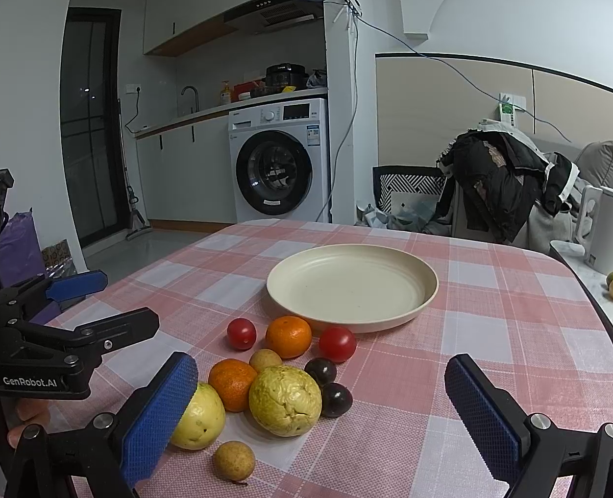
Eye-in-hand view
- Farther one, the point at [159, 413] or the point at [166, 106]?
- The point at [166, 106]
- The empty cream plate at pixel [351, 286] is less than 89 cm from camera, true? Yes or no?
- Yes
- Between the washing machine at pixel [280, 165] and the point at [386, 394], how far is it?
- 168.2 cm
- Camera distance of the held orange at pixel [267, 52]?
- Not in frame
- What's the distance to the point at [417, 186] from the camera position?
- 189.8 cm
